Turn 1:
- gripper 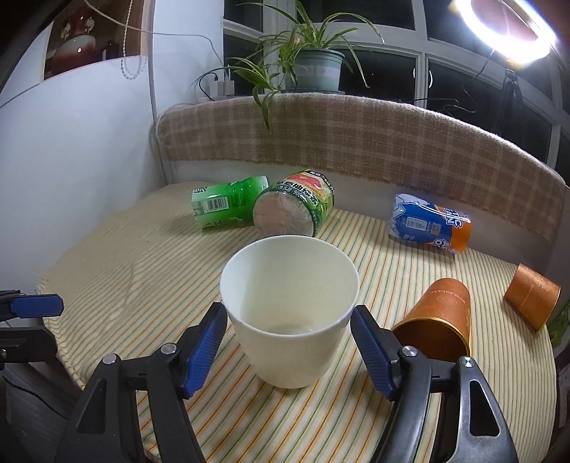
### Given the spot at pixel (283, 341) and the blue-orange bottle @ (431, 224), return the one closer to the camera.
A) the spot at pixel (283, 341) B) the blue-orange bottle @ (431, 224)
A

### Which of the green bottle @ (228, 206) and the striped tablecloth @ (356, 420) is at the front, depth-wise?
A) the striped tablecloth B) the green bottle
A

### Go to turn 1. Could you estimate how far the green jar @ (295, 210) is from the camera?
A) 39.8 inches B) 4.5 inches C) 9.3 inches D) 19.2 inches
C

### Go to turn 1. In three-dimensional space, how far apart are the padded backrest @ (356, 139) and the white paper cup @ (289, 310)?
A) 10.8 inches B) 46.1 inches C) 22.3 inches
A

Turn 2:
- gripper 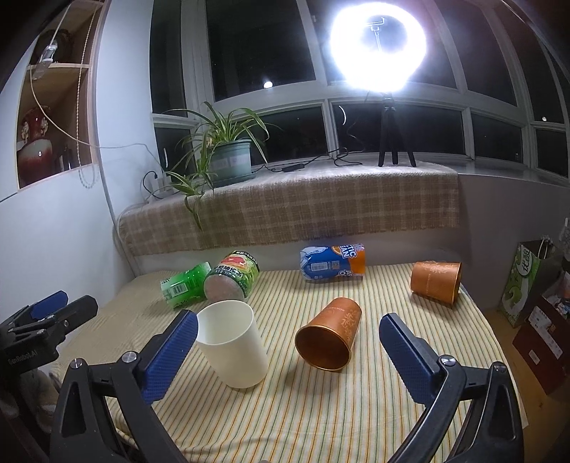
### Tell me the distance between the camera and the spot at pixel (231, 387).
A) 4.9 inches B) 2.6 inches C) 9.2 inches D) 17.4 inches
C

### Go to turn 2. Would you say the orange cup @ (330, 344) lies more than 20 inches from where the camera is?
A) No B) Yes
A

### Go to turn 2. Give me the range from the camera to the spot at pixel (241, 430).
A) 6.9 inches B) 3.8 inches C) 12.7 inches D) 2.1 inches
A

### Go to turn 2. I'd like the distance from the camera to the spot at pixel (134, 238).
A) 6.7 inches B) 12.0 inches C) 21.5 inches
C

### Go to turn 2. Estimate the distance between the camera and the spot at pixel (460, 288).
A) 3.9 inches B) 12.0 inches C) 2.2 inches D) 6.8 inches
B

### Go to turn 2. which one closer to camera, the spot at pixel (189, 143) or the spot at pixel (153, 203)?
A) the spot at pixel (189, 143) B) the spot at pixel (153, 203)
B

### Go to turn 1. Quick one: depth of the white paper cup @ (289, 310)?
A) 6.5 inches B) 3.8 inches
A

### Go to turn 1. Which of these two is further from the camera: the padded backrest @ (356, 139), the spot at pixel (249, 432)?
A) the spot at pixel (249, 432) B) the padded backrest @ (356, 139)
B

